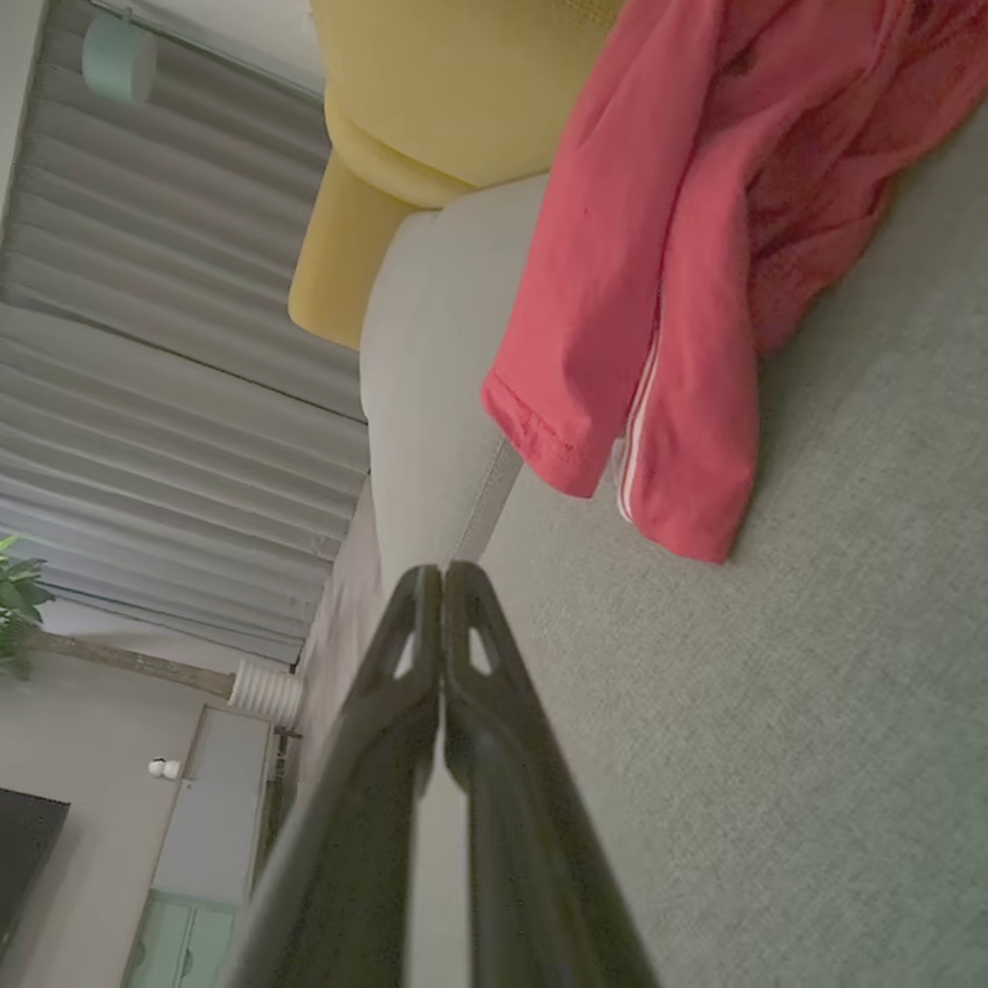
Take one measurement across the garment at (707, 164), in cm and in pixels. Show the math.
Physical span ≈ 10.6 cm
Edges: (581, 93), (862, 253)
Apparent span = √((862 − 581)² + (253 − 93)²) = 323 px
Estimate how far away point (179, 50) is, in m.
3.196
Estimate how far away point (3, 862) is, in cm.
253.0
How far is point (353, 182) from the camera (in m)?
2.637
